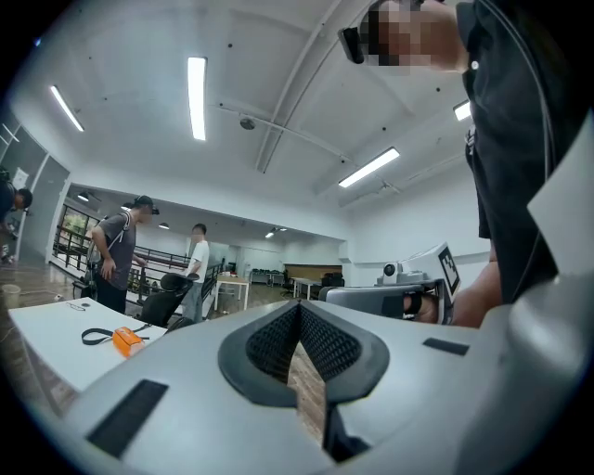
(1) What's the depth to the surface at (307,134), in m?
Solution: 2.204m
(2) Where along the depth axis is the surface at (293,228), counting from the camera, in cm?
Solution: 334.1cm
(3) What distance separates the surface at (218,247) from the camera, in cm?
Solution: 537.6cm
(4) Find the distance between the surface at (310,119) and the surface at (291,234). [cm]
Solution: 464.0cm
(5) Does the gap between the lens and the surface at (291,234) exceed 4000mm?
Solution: Yes
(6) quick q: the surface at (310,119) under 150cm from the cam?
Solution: No
